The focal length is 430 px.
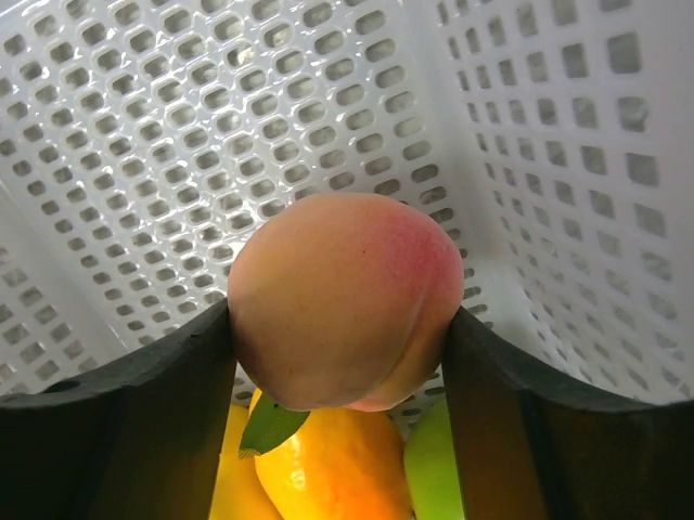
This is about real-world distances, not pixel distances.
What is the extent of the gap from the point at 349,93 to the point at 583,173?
0.292ft

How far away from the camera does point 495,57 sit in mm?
115

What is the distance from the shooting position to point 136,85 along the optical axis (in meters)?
0.16

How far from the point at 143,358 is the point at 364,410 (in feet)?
0.21

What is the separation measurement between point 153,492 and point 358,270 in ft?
0.22

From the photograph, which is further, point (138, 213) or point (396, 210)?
point (138, 213)

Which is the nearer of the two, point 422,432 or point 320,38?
point 320,38

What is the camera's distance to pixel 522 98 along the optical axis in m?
0.11

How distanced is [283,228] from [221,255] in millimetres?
79

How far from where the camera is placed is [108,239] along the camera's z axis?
191mm

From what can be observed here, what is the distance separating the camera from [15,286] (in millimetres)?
183

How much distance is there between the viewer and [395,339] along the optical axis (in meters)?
0.11

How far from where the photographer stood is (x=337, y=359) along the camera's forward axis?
4.41 inches

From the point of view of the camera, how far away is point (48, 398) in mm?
64

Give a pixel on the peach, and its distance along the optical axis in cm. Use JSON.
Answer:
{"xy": [342, 286], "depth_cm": 11.2}

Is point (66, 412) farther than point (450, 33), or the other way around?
point (450, 33)

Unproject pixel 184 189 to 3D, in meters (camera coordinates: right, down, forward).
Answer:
(-0.071, -0.029, 0.177)

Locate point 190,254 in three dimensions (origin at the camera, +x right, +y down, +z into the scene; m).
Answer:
(-0.074, -0.002, 0.190)
